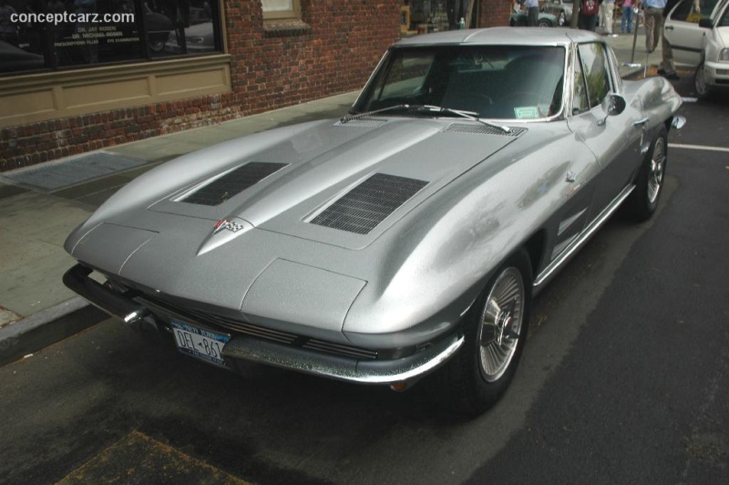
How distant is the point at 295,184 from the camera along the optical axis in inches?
125

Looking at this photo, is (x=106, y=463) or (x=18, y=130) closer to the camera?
(x=106, y=463)

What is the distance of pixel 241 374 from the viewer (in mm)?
2693

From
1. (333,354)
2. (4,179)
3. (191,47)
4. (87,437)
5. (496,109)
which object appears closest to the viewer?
(333,354)

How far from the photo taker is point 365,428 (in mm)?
2979

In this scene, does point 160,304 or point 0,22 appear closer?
point 160,304

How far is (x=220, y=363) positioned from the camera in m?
2.73

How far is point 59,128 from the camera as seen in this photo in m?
7.55

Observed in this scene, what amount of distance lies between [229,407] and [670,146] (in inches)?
279

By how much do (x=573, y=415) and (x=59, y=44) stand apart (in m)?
6.96

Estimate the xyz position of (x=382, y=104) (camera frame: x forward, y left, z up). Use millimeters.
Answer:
(4422, -118, 919)

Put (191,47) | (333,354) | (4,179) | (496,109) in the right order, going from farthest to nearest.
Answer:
1. (191,47)
2. (4,179)
3. (496,109)
4. (333,354)

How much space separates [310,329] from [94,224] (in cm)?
148

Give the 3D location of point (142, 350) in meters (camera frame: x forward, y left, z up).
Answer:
(3.78, 1.26, -0.61)

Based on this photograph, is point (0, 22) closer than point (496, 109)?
No

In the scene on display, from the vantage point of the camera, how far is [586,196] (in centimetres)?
375

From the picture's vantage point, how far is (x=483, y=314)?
2.76 meters

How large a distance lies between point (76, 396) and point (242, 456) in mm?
1108

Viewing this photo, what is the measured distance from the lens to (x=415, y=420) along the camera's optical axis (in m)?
3.02

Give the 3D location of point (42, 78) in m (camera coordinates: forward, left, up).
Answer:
(7.31, 3.55, 1.80)

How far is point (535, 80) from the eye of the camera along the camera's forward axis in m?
4.04

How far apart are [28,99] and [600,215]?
20.1 feet

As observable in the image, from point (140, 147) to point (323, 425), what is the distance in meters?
6.06
